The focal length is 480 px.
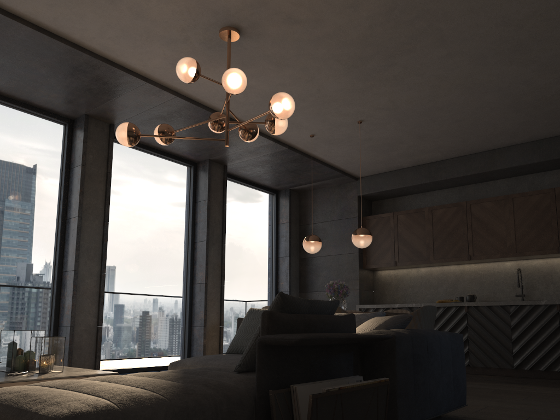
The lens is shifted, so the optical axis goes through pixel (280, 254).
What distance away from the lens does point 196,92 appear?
16.7 feet

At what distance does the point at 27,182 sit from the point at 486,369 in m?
6.00

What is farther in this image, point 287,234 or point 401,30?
point 287,234

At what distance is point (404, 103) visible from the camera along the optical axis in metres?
5.32

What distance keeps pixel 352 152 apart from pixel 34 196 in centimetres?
410

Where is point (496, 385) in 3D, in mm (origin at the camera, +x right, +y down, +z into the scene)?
(2323, 1409, 5174)

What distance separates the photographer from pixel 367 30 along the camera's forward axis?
4.03 metres

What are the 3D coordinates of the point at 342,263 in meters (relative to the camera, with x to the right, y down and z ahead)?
(1.03, 0.15, 7.99)

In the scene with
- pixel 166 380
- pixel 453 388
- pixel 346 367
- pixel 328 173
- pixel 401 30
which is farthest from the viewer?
pixel 328 173

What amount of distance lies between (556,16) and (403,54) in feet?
3.98

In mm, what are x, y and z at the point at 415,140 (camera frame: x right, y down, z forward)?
(1787, -1505, 6375)

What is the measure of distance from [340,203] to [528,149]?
2.92 meters

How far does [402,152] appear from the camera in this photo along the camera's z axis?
6837 millimetres

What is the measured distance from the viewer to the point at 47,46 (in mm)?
4201

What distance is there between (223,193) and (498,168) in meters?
3.88

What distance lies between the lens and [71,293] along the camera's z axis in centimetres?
524

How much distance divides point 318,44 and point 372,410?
323cm

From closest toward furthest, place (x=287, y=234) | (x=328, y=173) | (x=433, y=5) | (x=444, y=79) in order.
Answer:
1. (x=433, y=5)
2. (x=444, y=79)
3. (x=328, y=173)
4. (x=287, y=234)

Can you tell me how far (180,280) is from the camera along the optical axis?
6.78 m

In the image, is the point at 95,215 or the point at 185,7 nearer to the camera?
the point at 185,7

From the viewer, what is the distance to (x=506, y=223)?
6.59 metres

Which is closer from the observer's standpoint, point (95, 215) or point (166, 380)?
point (166, 380)

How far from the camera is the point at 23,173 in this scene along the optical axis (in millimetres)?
5223
